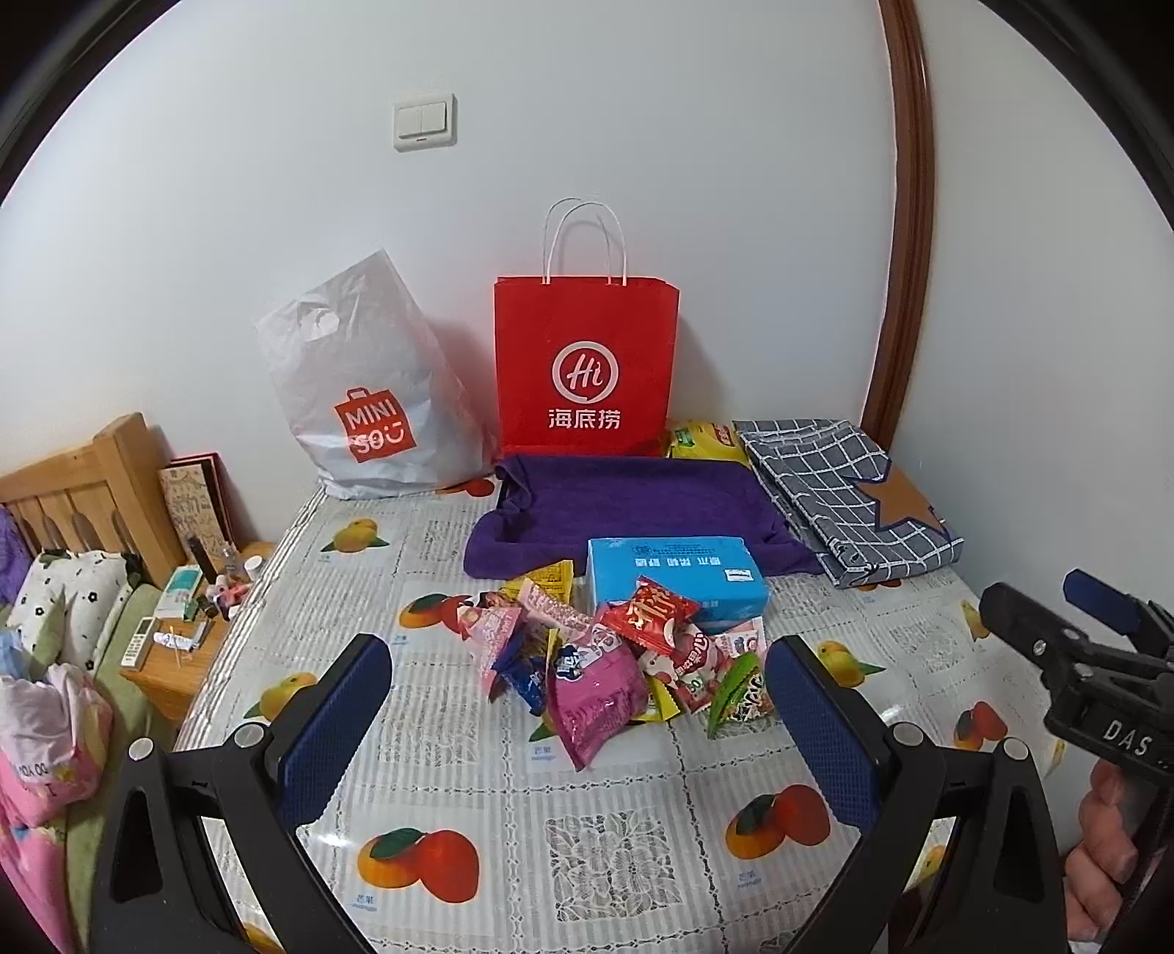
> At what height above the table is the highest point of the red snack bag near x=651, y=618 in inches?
Approx. 3.1 inches
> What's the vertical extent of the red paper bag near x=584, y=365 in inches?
Approx. 10.4 inches
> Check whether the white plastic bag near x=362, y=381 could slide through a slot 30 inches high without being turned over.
Yes
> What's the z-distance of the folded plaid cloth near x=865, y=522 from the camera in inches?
Approx. 20.6 inches
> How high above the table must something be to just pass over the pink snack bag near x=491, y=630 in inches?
Approx. 2.3 inches
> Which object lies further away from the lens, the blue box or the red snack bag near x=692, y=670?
The blue box
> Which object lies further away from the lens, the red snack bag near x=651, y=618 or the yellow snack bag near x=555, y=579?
The yellow snack bag
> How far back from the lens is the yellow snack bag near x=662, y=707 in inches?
Approx. 12.4 inches
